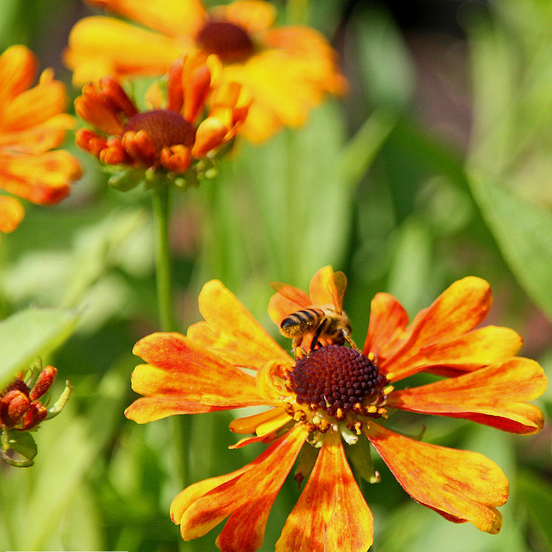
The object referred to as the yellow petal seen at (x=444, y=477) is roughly 2.3 cm long.
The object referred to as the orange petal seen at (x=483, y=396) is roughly 2.3 cm long.
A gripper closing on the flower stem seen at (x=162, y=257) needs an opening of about 0.2 cm.
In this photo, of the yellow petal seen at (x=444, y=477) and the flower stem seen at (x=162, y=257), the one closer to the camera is the yellow petal.
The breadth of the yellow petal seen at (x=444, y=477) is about 0.9 cm.
